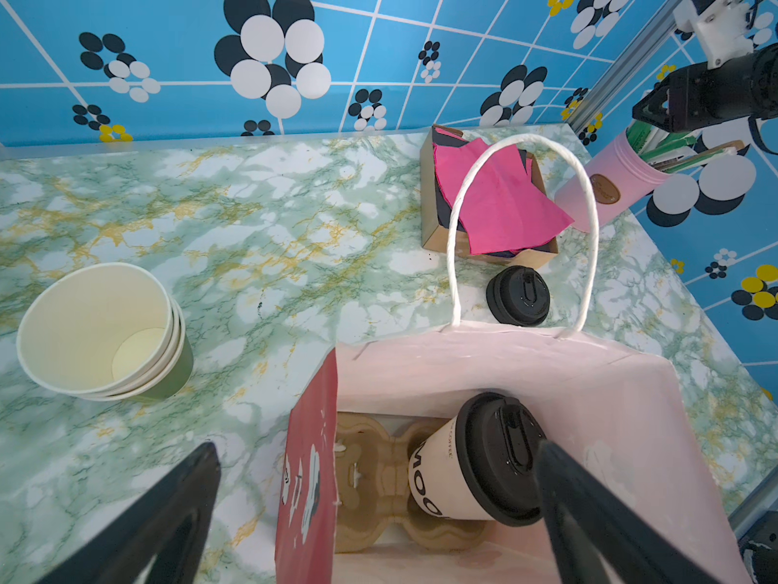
Question: Seen from the wrist camera, is moving the brown cup carrier located at (376,501) toward the gift bag located at (600,392) a move to the right or to the left?
Answer: right

Question: in the image, relative to the gift bag located at (600,392), is the napkin box located at (434,229) left or right?
Answer: left

Question: fingertips past the gift bag located at (600,392) after moving the gripper 50 millimeters forward?
Answer: no

Question: To get the gift bag located at (600,392) to the brown cup carrier located at (376,501), which way does it have to go in the frame: down or up?
Answer: down

Question: If the robot picked up the gift bag located at (600,392) and set it down at the napkin box located at (434,229), would the object move farther from the camera or closer to the camera?
Answer: farther

